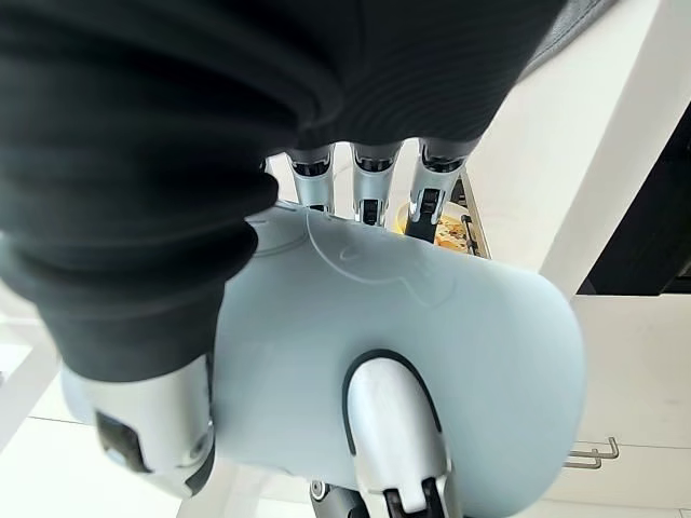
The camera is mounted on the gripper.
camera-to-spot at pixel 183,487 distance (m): 0.09
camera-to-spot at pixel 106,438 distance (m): 0.07
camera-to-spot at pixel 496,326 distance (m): 0.11
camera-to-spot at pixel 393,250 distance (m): 0.11
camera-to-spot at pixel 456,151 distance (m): 0.11
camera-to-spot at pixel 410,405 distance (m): 0.09
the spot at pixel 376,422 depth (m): 0.08
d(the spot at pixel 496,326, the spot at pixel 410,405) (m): 0.04
